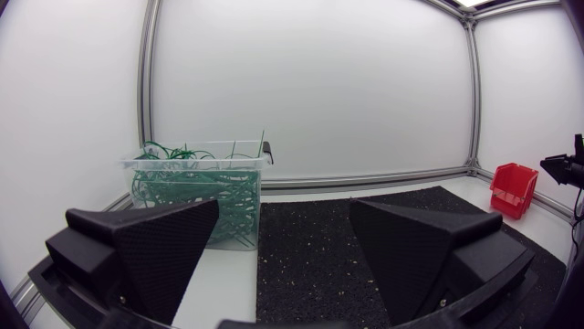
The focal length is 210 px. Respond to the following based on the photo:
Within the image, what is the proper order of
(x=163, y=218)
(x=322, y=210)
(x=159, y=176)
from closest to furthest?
(x=163, y=218) → (x=159, y=176) → (x=322, y=210)

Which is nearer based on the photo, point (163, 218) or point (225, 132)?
point (163, 218)

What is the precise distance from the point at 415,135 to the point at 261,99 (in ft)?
1.880

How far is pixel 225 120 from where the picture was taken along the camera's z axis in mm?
599

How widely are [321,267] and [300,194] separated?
1.077 feet

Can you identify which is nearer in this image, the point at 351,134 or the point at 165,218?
the point at 165,218

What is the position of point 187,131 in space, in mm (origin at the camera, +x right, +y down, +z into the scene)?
(-298, -56, 594)

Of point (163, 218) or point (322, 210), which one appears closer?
point (163, 218)

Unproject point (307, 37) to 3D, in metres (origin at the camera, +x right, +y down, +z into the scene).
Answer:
(0.075, -0.341, 0.569)

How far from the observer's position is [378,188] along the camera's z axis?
627mm

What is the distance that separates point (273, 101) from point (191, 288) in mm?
515

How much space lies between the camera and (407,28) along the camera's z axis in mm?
580

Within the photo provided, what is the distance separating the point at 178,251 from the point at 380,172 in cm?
71.6

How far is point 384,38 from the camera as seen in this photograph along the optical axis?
0.584 metres

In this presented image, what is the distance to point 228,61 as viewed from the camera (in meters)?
0.564

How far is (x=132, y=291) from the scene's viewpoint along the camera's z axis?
42 mm

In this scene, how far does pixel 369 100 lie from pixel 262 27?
1.344ft

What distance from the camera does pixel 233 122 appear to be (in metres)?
0.602

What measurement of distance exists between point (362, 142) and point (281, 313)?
1.874ft

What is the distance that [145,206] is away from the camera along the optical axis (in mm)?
301

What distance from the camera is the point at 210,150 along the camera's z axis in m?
0.443

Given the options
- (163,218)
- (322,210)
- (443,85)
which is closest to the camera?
(163,218)

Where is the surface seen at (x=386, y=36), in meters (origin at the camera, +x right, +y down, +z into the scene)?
(0.361, -0.395, 0.582)
